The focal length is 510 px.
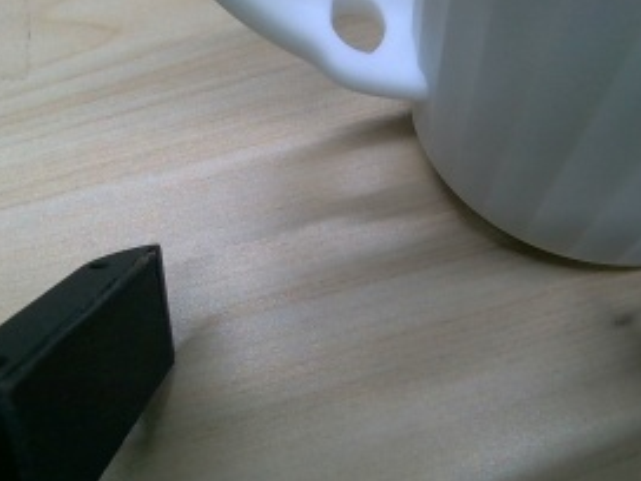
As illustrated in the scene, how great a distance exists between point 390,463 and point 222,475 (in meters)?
0.03

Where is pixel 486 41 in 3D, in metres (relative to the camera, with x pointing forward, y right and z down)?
(0.067, 0.023, -0.027)

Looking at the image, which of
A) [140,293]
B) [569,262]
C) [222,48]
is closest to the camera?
[140,293]

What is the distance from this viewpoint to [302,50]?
0.09 meters

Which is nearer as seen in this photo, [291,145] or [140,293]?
[140,293]

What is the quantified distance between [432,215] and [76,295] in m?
0.07

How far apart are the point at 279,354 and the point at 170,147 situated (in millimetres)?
57

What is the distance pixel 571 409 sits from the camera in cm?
8.8

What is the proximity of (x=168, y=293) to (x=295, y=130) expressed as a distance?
0.154 feet

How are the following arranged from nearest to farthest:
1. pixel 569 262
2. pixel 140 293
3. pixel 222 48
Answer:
1. pixel 140 293
2. pixel 569 262
3. pixel 222 48

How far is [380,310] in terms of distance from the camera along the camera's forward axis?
3.95 inches

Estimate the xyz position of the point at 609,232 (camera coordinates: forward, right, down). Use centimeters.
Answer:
(8.2, 4.9, -0.1)

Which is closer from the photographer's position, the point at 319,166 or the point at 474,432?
the point at 474,432

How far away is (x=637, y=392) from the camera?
0.09 metres

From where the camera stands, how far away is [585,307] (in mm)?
96

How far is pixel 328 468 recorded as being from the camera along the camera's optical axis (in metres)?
0.09

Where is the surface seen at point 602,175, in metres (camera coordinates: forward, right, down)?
(0.071, 0.041, -0.010)

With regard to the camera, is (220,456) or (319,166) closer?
(220,456)

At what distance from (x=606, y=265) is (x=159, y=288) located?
0.09 metres

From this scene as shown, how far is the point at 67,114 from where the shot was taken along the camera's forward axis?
130 millimetres

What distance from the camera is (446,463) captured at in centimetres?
8.7

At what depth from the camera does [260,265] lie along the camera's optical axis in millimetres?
107
